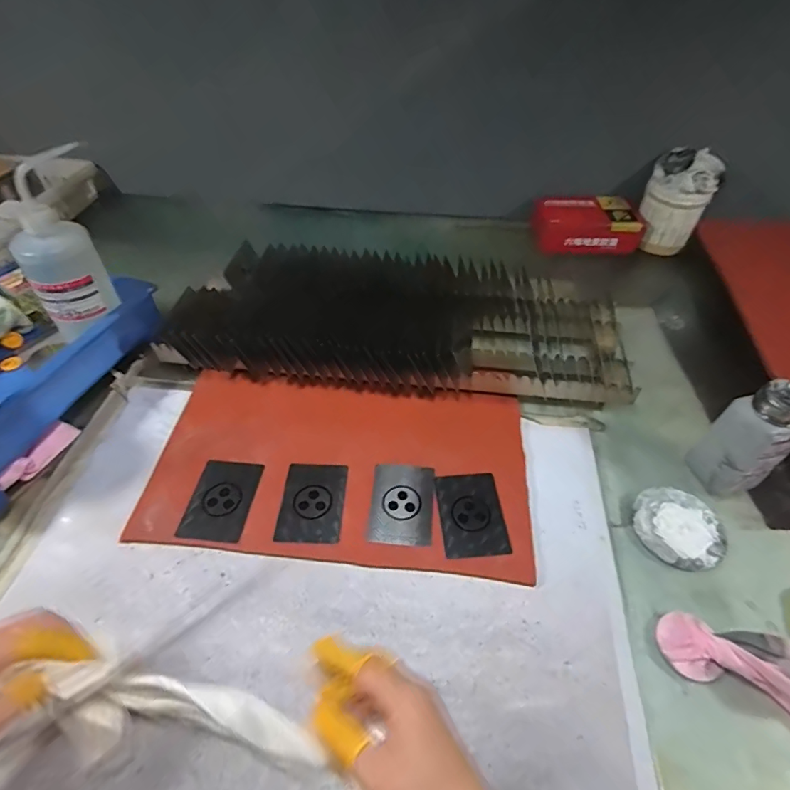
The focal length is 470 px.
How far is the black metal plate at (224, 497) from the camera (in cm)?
46.8
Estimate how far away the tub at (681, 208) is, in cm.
76.5
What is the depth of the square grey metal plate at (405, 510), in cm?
46.3
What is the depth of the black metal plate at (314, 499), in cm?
46.6
